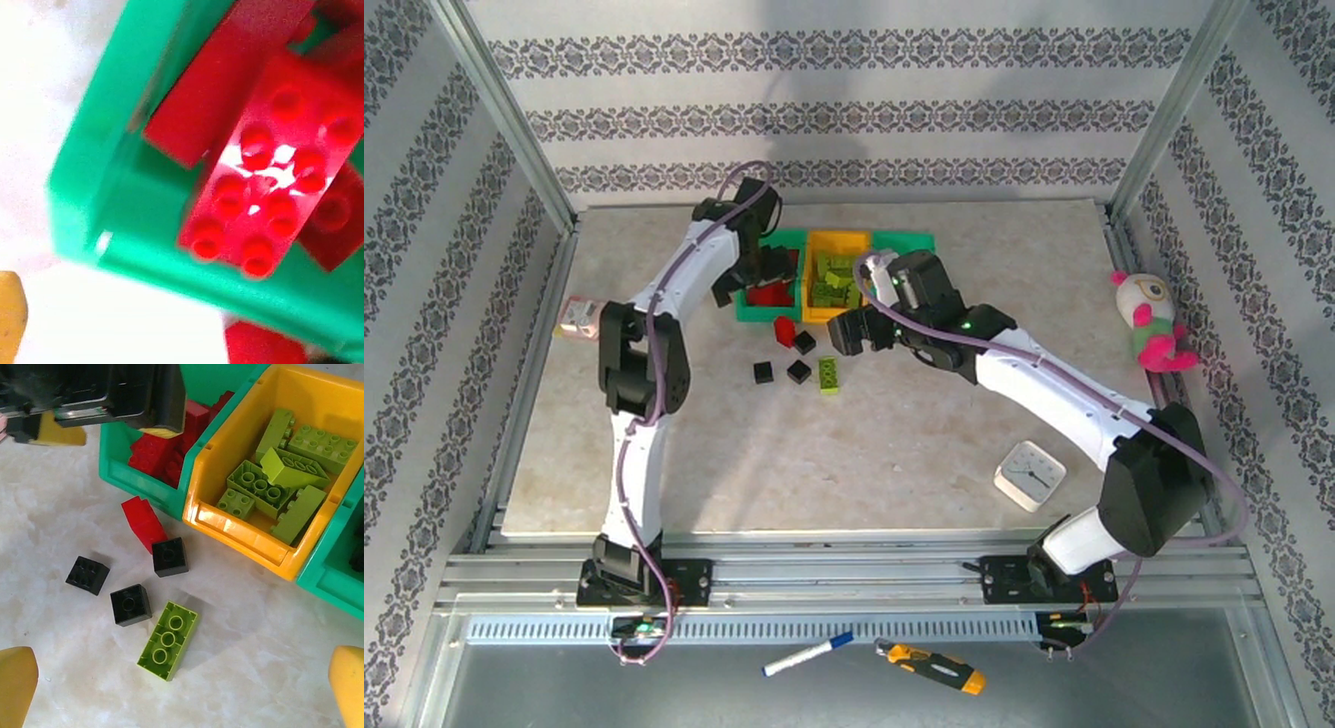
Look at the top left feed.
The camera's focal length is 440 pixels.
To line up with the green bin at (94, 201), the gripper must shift left.
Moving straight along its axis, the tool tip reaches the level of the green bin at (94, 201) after 9 millimetres.
